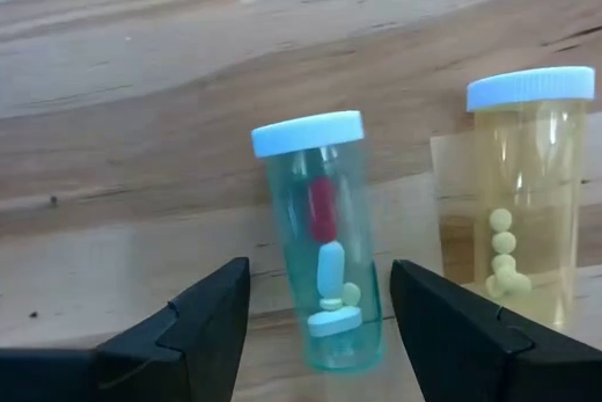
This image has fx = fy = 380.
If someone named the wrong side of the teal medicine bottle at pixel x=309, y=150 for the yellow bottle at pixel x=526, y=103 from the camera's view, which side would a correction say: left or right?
Right.
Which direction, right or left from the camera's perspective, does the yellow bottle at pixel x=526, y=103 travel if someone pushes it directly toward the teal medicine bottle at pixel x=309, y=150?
Left.
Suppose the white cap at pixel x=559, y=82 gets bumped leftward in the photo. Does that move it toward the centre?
Yes.
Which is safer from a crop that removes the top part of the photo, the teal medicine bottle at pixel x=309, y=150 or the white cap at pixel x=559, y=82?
The teal medicine bottle.
